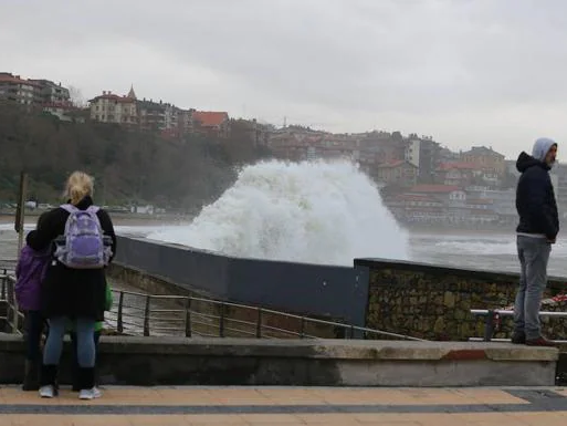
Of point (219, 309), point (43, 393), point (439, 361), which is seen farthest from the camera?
point (219, 309)

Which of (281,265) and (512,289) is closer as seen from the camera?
(512,289)

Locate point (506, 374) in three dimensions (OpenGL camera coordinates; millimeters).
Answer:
(1865, -1349, -6583)

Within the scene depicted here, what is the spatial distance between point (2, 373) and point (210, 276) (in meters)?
9.24

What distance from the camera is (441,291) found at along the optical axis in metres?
12.0

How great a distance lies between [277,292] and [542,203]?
7.59 m

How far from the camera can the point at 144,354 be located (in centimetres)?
586

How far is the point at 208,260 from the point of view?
49.2ft

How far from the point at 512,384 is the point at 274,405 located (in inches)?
88.5

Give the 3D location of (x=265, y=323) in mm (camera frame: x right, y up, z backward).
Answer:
(-297, -1856, -13169)

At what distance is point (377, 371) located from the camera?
6.31 m

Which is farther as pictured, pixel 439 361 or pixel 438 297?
pixel 438 297

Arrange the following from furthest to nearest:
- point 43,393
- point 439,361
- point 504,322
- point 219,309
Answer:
1. point 219,309
2. point 504,322
3. point 439,361
4. point 43,393

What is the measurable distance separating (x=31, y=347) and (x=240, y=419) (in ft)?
5.27

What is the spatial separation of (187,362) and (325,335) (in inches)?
270

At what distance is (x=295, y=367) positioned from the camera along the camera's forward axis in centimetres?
614

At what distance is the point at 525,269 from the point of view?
22.3 feet

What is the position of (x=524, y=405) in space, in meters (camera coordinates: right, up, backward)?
(1.81, -1.44, -5.91)

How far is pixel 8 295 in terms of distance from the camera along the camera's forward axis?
10967 mm

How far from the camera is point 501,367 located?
21.5ft

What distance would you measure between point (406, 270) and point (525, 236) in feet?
19.0

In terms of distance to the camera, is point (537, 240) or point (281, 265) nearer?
point (537, 240)

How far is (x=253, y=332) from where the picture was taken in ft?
42.0
